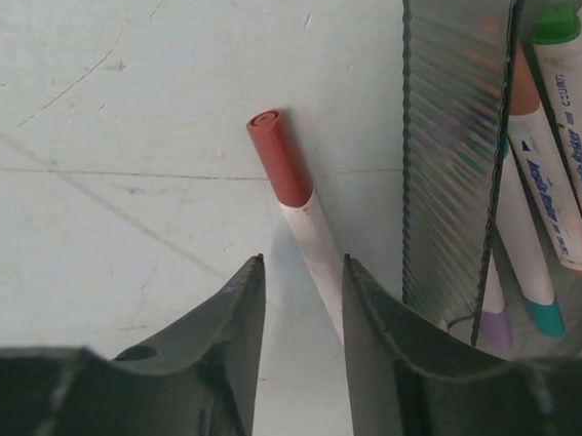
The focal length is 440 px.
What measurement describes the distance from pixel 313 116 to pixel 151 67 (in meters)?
0.050

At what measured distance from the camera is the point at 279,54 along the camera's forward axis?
0.128m

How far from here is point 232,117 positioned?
5.35 inches

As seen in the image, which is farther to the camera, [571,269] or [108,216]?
[571,269]

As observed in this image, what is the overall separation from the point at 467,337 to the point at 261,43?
0.340 feet

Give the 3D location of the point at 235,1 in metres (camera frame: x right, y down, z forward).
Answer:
(-0.015, -0.058, 0.118)

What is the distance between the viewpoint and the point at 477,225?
10.8cm

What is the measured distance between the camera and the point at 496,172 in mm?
96

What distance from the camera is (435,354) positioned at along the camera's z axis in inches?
2.75

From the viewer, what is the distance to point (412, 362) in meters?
0.063

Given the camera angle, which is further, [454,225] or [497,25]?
[454,225]

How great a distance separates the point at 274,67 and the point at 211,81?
1.9cm

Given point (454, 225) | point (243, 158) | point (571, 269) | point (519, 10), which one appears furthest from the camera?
point (571, 269)

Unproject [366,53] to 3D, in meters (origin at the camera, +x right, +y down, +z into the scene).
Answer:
(0.023, -0.050, 0.133)

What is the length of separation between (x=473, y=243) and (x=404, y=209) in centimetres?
4.7

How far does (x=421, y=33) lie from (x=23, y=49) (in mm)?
104

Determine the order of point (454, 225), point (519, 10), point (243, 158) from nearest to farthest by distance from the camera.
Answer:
point (519, 10), point (454, 225), point (243, 158)

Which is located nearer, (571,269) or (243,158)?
(243,158)

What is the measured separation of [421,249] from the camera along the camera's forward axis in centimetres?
15.3

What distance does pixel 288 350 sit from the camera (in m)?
0.199

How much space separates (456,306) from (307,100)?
77 millimetres

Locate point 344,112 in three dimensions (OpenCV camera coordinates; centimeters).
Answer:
(1.7, -3.4, 14.2)

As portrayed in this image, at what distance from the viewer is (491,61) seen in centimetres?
8.7
